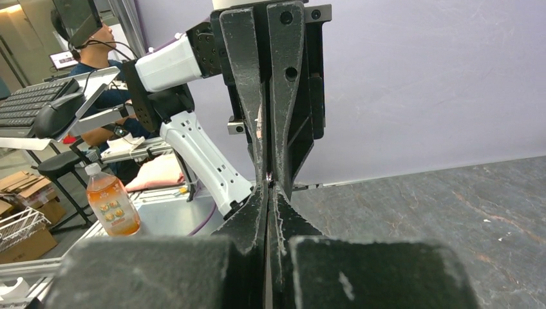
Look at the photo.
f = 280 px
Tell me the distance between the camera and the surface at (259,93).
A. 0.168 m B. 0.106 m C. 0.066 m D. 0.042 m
A
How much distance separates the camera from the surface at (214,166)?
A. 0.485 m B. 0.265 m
A
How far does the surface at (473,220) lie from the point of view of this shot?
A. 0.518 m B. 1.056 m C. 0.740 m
A
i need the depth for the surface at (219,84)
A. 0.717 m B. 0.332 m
A
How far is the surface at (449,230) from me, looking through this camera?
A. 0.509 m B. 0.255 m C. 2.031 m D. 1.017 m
A
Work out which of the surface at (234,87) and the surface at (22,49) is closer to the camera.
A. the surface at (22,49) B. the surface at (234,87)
B
